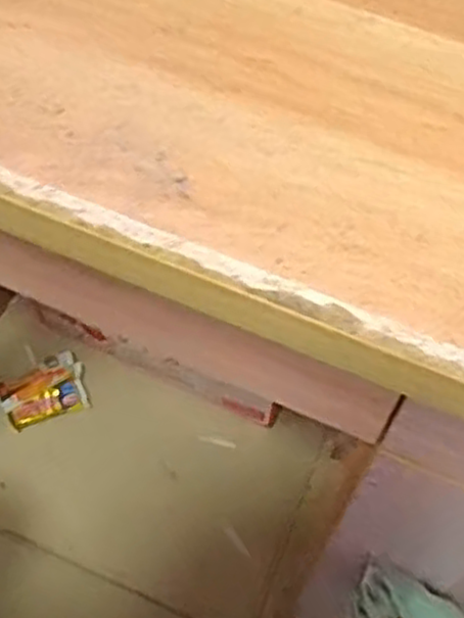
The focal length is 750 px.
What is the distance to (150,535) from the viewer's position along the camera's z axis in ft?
3.00

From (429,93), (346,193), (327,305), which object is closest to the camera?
(327,305)

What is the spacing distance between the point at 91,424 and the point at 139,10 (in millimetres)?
715

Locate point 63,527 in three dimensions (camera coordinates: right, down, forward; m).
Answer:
(-0.191, 0.246, 0.920)

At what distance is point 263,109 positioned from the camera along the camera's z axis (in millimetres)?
286

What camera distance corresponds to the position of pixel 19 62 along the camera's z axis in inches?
11.49

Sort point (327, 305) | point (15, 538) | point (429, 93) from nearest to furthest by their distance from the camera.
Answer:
1. point (327, 305)
2. point (429, 93)
3. point (15, 538)

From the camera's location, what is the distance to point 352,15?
322 mm

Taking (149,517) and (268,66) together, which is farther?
(149,517)

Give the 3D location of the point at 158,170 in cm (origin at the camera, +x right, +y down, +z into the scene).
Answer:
(-2.6, -5.0, 26.8)

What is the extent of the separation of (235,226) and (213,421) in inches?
28.48

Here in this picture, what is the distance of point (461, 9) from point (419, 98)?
0.07 m

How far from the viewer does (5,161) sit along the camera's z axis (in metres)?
0.27

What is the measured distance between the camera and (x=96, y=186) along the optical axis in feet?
0.87

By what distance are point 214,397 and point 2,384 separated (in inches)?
10.47

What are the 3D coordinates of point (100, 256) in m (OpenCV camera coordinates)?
(-0.045, -0.019, 0.262)

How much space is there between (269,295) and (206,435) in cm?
72.9

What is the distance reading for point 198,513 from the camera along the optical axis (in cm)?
92.1

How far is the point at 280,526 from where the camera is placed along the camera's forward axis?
2.952 feet

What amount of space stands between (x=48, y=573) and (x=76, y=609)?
5.0cm

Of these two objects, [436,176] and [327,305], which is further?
[436,176]

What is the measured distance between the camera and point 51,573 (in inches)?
35.44

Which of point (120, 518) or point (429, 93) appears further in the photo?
point (120, 518)
